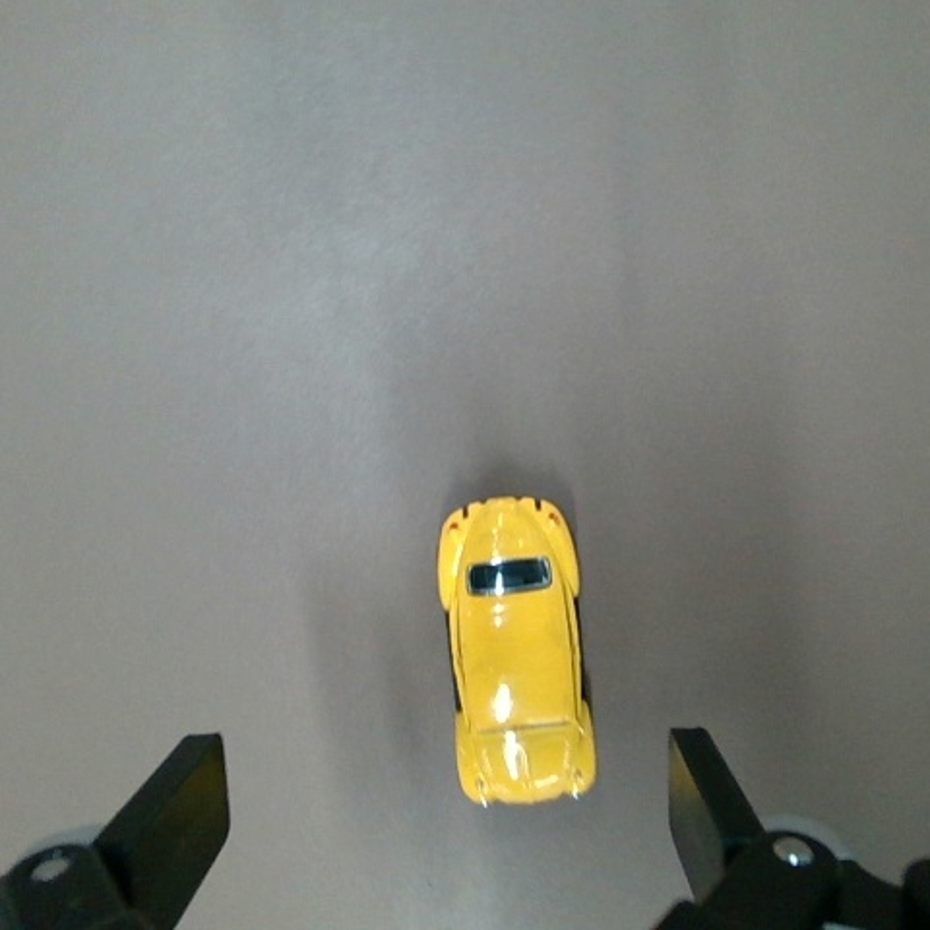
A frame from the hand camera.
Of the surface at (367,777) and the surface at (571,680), the surface at (571,680) is higher.
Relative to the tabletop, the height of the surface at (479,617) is 3 centimetres.
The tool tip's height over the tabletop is 11 centimetres.
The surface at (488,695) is 3 centimetres above the tabletop.
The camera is 26 centimetres above the tabletop.
